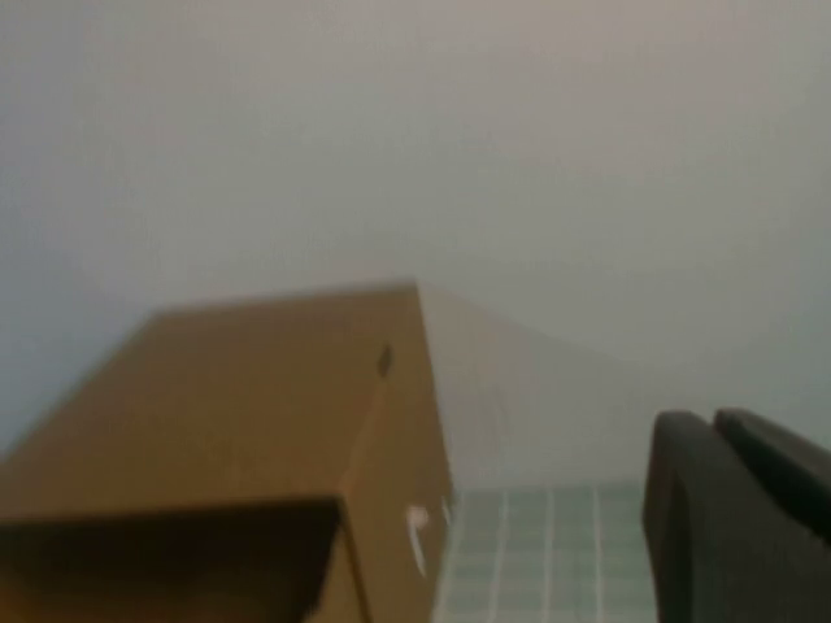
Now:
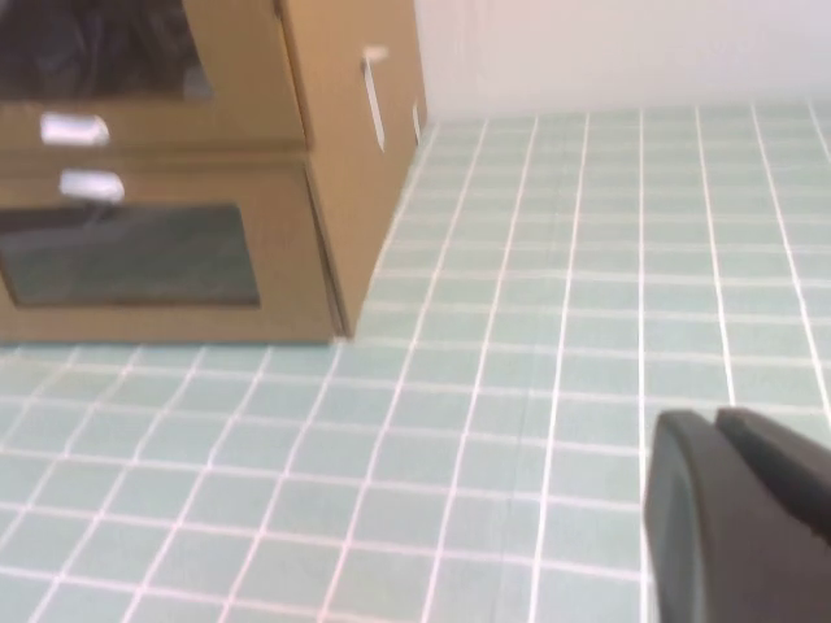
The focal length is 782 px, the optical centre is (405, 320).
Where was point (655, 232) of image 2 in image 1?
out of view
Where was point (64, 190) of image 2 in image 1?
out of view
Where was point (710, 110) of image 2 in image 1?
hidden
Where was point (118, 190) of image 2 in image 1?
out of view
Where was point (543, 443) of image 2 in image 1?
out of view
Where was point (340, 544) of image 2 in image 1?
out of view
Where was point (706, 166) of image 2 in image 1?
hidden
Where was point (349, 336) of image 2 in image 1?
out of view
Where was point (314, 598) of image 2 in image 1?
out of view
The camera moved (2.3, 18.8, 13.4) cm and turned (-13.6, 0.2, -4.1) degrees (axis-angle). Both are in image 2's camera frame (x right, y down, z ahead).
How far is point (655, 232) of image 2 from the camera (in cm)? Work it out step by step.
In image 1: out of view, so can't triangulate
Estimated depth ≈ 58.7 cm
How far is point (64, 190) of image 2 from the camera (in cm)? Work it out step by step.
In image 1: out of view, so can't triangulate
Estimated depth ≈ 49.0 cm
